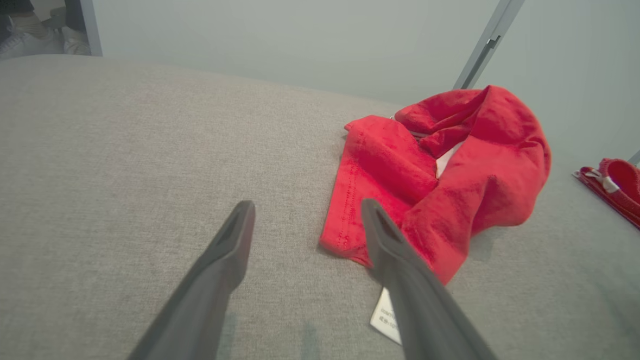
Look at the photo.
the label located at <385, 318> distance from lens - 16 centimetres
camera-to-pixel <313, 284> distance - 17 centimetres
distance from camera to the garment located at <454, 171> - 21 centimetres
depth of pixel <509, 52> - 74 centimetres
pixel <497, 310> depth estimate - 19 centimetres
nearer the camera, pixel <450, 210> or pixel <558, 4> - pixel <450, 210>
dist pixel <509, 52> to the garment located at <454, 171> - 76 centimetres
